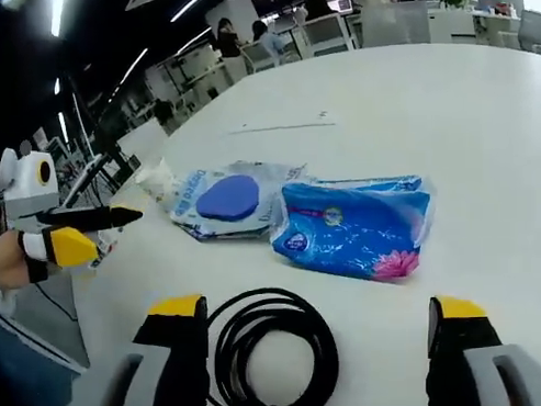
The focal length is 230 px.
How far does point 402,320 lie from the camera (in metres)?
0.129

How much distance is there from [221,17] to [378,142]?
602.2 centimetres

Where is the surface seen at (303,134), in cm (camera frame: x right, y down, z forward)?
(5.3, -11.4, 37.0)

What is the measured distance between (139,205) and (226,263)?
0.377 meters

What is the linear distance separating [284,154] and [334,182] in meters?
0.119

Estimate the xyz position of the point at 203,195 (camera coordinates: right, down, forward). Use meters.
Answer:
(-0.102, -0.010, 0.342)

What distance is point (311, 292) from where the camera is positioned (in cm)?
18.1

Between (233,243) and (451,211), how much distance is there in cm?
23.2

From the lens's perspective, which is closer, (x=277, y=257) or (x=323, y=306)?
(x=323, y=306)

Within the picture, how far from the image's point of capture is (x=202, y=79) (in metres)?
4.288

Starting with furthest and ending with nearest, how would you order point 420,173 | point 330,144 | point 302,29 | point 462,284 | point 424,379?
point 302,29
point 330,144
point 420,173
point 462,284
point 424,379

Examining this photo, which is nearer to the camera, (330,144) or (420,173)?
(420,173)

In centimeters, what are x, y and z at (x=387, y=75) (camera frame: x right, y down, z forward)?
(25.6, -29.5, 42.1)

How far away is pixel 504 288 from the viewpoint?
0.095 meters

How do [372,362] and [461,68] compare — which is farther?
[461,68]

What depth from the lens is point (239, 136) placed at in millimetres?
484

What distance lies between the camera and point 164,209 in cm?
38.7

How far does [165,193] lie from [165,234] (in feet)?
0.218

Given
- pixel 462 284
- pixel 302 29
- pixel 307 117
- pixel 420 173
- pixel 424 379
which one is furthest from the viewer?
pixel 302 29

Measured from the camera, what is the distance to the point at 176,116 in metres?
4.653

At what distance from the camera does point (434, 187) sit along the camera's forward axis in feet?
0.610

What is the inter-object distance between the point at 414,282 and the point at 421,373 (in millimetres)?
72

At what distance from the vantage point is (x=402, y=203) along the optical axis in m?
0.163
